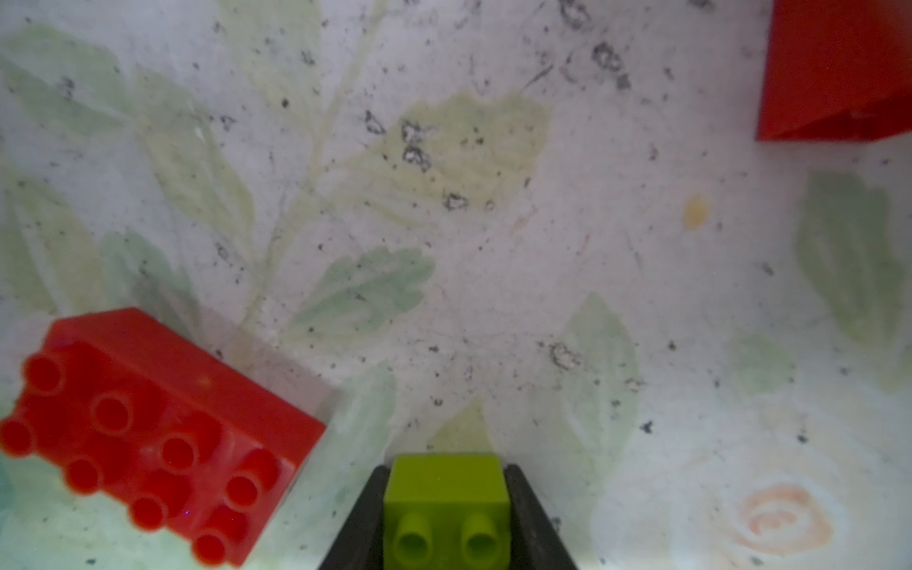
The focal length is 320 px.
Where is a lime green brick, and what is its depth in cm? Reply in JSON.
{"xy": [444, 499], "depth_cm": 7.5}
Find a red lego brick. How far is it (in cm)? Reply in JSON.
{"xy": [156, 428], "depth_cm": 7.7}
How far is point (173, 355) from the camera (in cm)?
8.4
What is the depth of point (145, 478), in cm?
7.7
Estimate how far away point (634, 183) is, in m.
0.087
